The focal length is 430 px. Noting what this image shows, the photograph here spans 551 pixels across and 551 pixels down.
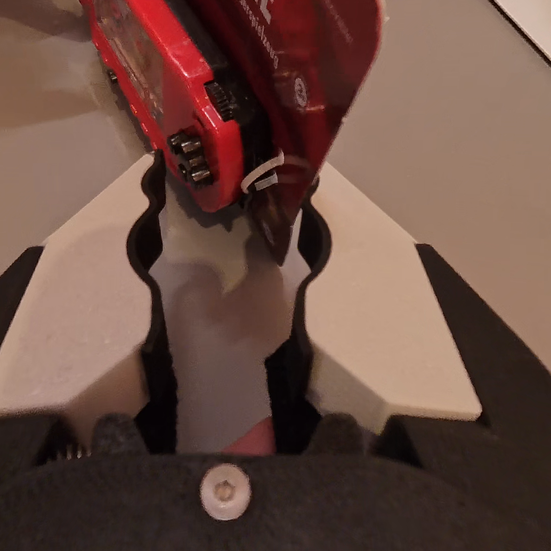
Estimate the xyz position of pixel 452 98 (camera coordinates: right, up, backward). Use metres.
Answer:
(0.095, 0.099, -0.231)

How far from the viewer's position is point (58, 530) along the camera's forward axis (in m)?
0.05

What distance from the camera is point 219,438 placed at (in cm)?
18.3

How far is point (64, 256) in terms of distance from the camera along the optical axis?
0.09 meters

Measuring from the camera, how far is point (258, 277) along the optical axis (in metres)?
0.20

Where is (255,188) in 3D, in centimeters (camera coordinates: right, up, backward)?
(-0.8, 3.1, -14.5)

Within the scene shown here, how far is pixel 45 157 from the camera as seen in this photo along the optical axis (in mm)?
199

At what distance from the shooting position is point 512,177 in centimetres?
22.4

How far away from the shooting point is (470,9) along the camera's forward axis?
24.7 centimetres

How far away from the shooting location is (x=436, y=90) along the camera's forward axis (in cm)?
23.2

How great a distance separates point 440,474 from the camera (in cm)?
6.3

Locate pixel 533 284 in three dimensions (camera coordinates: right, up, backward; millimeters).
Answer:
(115, 0, -212)
